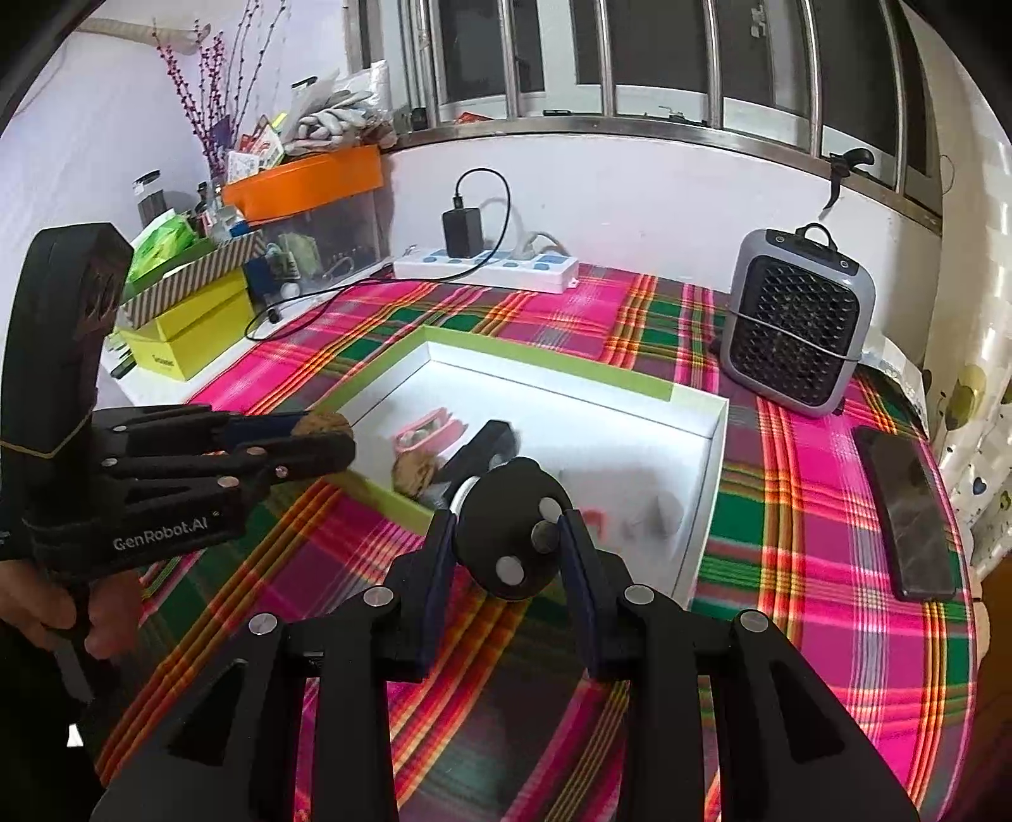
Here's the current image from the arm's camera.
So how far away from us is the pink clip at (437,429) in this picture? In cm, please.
The pink clip at (437,429) appears at a camera distance of 25.6cm.
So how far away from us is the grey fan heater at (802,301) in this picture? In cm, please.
The grey fan heater at (802,301) appears at a camera distance of 20.6cm.
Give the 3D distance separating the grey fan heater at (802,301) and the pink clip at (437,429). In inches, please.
The segment joining the grey fan heater at (802,301) and the pink clip at (437,429) has a length of 10.9in.
